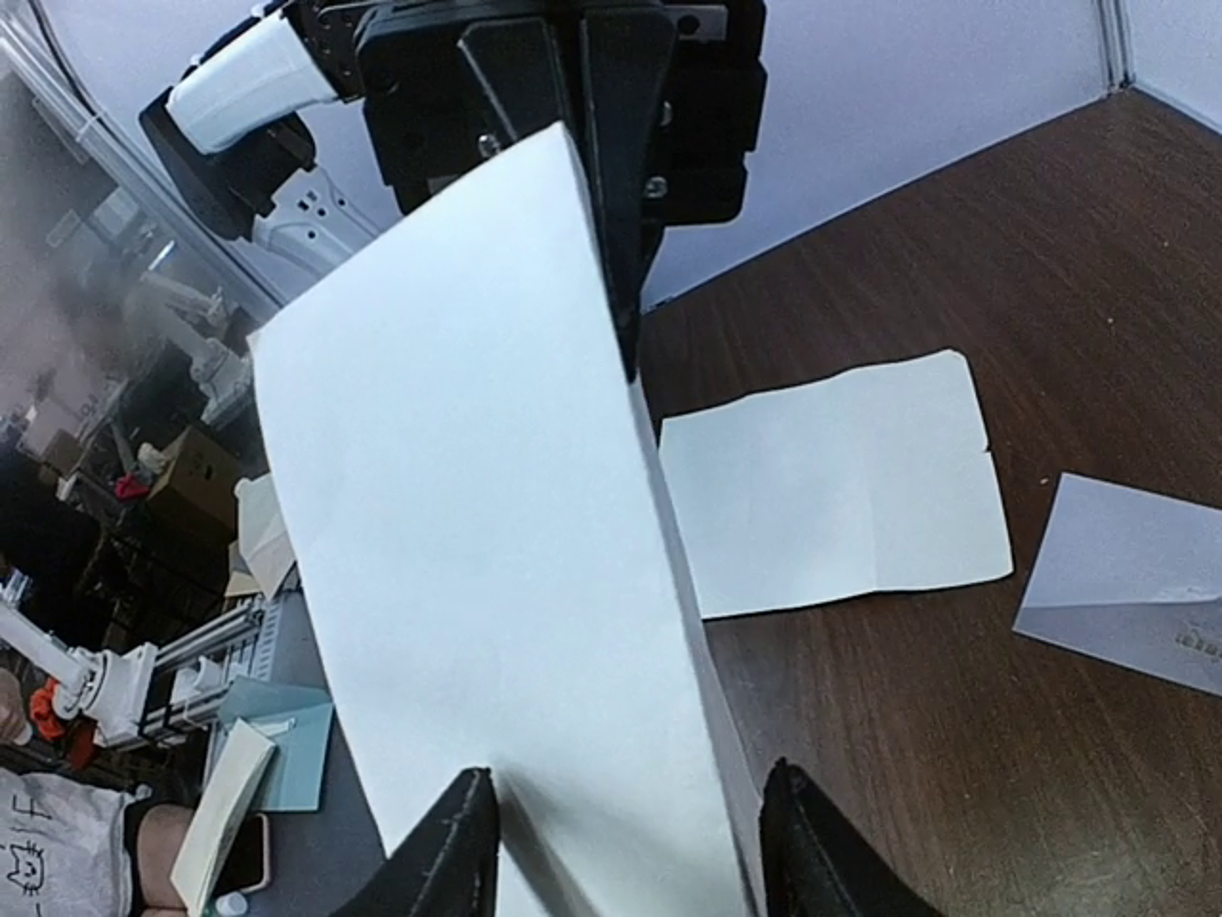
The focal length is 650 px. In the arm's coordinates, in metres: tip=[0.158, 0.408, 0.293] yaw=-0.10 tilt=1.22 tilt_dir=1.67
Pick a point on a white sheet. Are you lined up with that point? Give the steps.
White sheet: pixel (489, 554)
Where the gripper would land if lowered straight down: (631, 801)
Error right in the picture ≈ -0.006 m
Error up in the picture ≈ 0.031 m
Picture right, in the arm's axes = (cos(yaw), sin(yaw)) = (cos(-0.10), sin(-0.10)) = (0.995, -0.100)
Picture up, in the arm's axes = (-sin(yaw), cos(yaw)) = (0.100, 0.995)
Move = error right * picture right + error up * picture up = -0.006 * (0.995, -0.100) + 0.031 * (0.100, 0.995) = (-0.003, 0.031) m
Goal = tip + move = (0.158, 0.408) + (-0.003, 0.031) = (0.155, 0.439) m
Length of the move = sqrt((-0.003)^2 + 0.031^2) = 0.031 m
Lined up (within 0.02 m)? 0.031 >= 0.02, so no
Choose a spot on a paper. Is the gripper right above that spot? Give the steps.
Paper: pixel (846, 486)
Where the gripper would land if lowered straight down: (631, 801)
Error right in the picture ≈ 0.027 m
Error up in the picture ≈ 0.250 m
Picture right, in the arm's axes = (cos(yaw), sin(yaw)) = (cos(-0.10), sin(-0.10)) = (0.995, -0.100)
Picture up, in the arm's axes = (-sin(yaw), cos(yaw)) = (0.100, 0.995)
Move = error right * picture right + error up * picture up = 0.027 * (0.995, -0.100) + 0.250 * (0.100, 0.995) = (0.052, 0.246) m
Goal = tip + move = (0.158, 0.408) + (0.052, 0.246) = (0.210, 0.654) m
Length of the move = sqrt(0.052^2 + 0.246^2) = 0.251 m
Lined up (within 0.02 m)? 0.251 >= 0.02, so no
